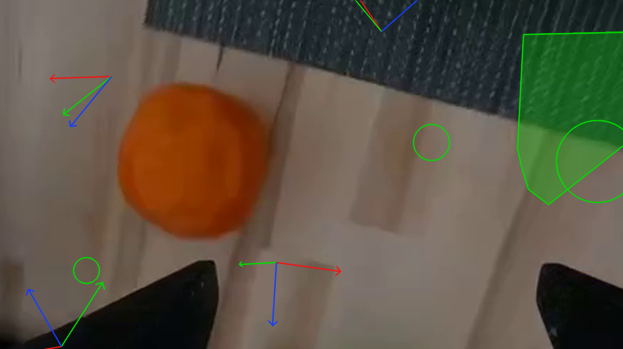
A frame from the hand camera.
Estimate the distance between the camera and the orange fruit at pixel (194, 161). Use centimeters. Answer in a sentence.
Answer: The orange fruit at pixel (194, 161) sits 19.8cm from the camera.
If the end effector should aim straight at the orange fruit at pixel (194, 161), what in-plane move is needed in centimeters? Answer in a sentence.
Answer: Aligning the claw with the orange fruit at pixel (194, 161) in the tool frame takes 7.5cm to the left and 0.7cm up.
